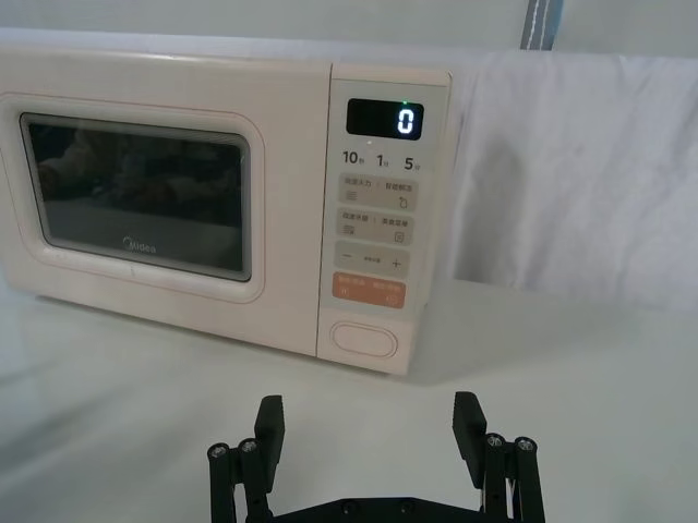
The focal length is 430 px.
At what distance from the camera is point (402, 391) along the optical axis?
0.37 meters

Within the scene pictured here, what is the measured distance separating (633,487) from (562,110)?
45.2cm

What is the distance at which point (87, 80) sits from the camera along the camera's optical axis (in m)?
0.33

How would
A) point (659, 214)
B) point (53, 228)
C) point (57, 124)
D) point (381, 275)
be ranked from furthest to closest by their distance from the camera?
point (659, 214) > point (53, 228) > point (57, 124) > point (381, 275)

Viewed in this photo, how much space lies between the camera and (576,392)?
0.38 meters

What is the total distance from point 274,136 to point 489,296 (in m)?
0.35

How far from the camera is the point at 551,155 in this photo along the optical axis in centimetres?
58.1

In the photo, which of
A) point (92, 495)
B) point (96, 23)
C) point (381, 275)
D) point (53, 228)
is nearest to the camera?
point (92, 495)

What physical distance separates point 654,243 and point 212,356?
58.9 cm

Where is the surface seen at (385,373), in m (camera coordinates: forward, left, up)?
(0.388, -0.034, -0.099)

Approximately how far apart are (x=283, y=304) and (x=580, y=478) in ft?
0.84

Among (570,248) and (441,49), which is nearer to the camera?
(441,49)

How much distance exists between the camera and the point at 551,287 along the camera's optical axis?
641mm

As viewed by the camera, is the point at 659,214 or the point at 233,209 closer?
the point at 233,209

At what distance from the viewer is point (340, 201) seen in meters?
0.32

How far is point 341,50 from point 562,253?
0.42 metres

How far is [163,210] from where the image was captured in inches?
14.63

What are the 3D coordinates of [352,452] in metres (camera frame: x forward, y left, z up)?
(0.303, -0.003, -0.134)

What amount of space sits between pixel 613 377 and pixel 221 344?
373 millimetres

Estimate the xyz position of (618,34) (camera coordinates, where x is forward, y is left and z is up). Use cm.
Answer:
(69.1, -44.0, 37.3)

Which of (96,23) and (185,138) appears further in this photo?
(96,23)

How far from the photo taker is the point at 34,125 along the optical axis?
36.6 cm

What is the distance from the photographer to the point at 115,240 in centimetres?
39.7
